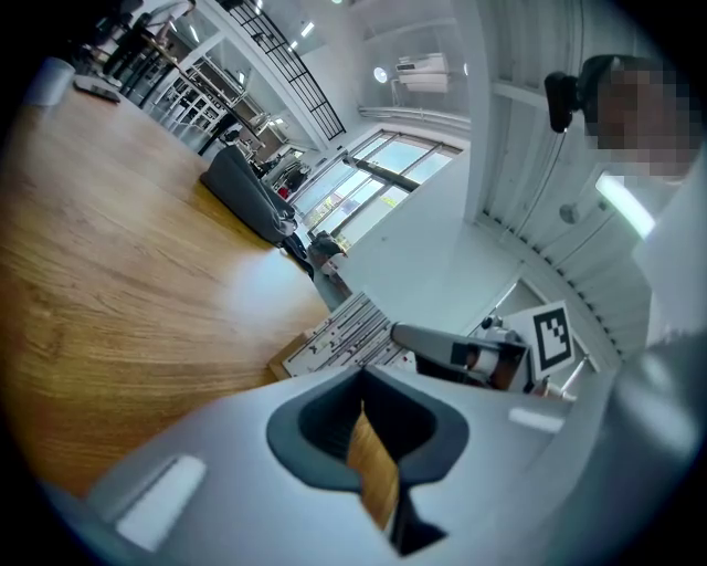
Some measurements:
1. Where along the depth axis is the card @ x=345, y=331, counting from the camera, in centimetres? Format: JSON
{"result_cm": 17.8}
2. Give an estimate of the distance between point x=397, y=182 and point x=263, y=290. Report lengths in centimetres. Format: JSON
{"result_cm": 401.2}
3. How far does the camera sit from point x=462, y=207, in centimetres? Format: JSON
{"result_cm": 237.0}
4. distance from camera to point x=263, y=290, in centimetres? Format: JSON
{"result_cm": 27.0}
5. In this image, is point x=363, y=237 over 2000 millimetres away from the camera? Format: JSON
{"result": true}
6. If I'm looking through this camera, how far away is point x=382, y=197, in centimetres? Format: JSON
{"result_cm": 352.5}
